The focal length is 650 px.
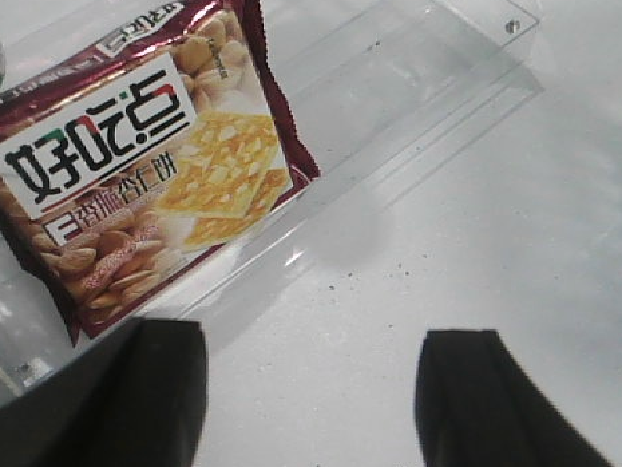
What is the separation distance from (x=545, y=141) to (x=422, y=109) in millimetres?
76

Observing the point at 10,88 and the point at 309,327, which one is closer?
the point at 10,88

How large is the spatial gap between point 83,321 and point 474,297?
19.3cm

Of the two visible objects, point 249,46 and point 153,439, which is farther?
point 249,46

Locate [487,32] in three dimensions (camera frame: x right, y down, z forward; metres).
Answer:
(0.118, -0.134, 0.435)

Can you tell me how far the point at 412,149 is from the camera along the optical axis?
0.390 meters

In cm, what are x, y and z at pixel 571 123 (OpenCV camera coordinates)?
(15.8, -6.6, 39.6)

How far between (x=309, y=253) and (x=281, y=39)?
164mm

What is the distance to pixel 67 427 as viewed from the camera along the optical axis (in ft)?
0.266

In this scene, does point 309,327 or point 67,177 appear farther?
point 309,327

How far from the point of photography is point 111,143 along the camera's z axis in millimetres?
265

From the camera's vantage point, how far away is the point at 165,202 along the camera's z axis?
0.296 meters

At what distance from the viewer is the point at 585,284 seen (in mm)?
343

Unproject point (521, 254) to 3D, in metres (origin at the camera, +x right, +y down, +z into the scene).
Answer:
(0.113, 0.011, 0.353)

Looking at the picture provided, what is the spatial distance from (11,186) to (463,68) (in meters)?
0.286

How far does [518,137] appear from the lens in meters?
0.393

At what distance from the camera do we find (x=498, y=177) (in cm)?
37.8

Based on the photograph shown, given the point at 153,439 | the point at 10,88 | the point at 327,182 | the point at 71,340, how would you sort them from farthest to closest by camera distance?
the point at 327,182, the point at 71,340, the point at 10,88, the point at 153,439

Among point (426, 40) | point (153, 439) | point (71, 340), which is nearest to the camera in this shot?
point (153, 439)

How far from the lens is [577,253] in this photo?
13.87 inches

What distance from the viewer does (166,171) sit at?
28.8 cm

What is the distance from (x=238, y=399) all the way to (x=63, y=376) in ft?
0.765

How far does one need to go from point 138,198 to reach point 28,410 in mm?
208
